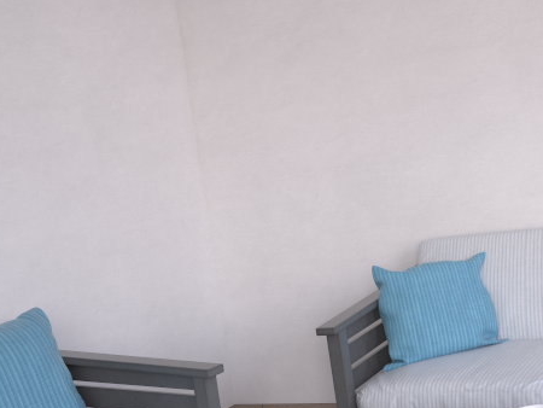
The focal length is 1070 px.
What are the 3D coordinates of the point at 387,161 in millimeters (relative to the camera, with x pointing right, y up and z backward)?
(461, 169, -4222)

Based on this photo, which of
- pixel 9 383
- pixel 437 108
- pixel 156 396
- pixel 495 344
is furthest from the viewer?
pixel 437 108

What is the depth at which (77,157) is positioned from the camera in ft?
13.4

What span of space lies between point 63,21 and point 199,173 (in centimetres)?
96

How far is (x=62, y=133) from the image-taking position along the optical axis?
13.2 feet

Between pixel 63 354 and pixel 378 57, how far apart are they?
5.37 ft

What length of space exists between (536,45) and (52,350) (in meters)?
1.98

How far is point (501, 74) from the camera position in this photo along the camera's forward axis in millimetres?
3918

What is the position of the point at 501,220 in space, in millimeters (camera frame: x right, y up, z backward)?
(866, -63, -3997)

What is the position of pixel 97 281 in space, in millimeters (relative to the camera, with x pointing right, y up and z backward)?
(-647, -286, -4124)

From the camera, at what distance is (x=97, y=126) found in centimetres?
419

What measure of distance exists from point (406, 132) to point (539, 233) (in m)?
0.72

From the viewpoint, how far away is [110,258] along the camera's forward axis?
419 cm

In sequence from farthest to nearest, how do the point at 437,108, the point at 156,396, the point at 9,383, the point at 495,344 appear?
the point at 437,108, the point at 495,344, the point at 156,396, the point at 9,383

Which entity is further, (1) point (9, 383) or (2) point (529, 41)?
(2) point (529, 41)

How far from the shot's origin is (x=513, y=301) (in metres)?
3.70

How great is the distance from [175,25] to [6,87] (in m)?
1.04

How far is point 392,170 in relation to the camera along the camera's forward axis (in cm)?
421

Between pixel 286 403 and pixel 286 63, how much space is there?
4.73 feet

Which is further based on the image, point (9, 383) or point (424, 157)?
point (424, 157)

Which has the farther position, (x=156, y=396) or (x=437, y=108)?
(x=437, y=108)

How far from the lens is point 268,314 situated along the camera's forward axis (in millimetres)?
4622

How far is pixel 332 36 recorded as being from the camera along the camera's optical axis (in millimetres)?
4276
